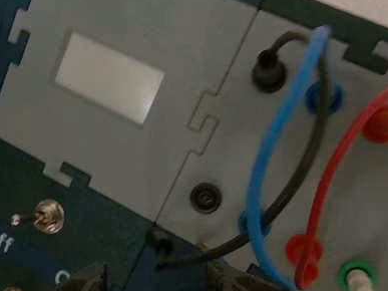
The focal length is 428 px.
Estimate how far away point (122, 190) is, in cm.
20.2
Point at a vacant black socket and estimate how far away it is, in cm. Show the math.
Position in the image: (205, 198)
Endpoints: (194, 186), (217, 209)
Size in pixels = √((217 − 194)² + (209 − 186)²) = 33 px
Actual size ≈ 1.4 cm
Distance = focal length × actual size ÷ size in pixels = 428 × 1.4 ÷ 33 = 18.2 cm
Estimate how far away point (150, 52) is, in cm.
18.8
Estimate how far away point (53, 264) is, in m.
0.221
